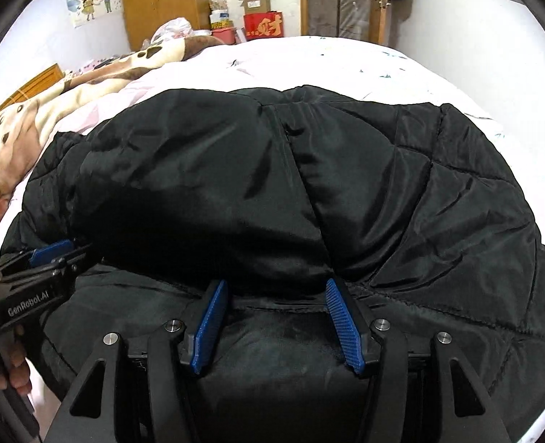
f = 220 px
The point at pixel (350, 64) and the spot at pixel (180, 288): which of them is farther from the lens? Seen from the camera, of the point at pixel (350, 64) and the spot at pixel (180, 288) the further one is the point at pixel (350, 64).
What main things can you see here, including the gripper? dark garment, patterned fabric, light sheet, gripper fingers
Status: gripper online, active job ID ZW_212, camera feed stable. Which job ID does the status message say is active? ZW_212
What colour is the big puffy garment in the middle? black
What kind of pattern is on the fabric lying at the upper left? animal-print spots
